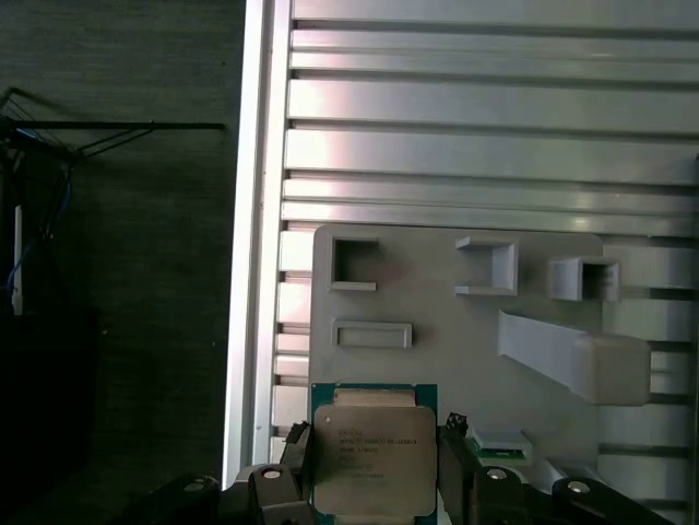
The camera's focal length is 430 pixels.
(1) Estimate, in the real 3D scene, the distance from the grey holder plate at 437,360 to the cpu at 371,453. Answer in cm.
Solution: 18.1
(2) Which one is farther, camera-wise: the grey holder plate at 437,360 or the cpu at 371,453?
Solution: grey holder plate
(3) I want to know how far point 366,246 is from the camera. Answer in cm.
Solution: 32.8
